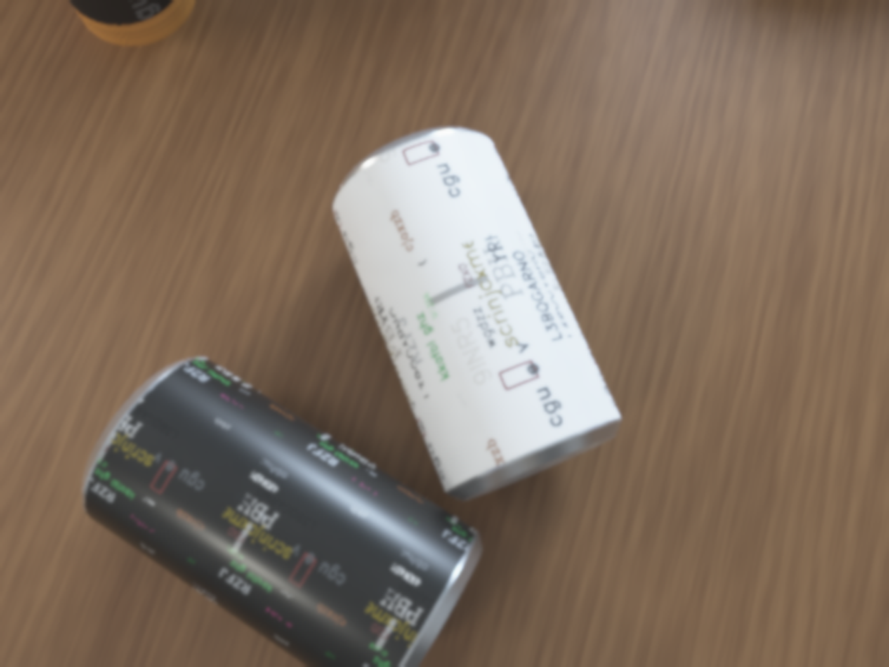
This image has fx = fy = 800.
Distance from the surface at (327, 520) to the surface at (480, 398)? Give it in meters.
0.06

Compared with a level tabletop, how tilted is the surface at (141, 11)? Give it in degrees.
90

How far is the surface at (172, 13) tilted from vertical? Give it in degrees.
0

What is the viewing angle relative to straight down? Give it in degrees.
14

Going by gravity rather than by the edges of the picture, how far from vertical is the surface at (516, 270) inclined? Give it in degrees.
61

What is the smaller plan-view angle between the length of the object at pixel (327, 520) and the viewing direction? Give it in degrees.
60

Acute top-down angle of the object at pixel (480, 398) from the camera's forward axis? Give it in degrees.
24

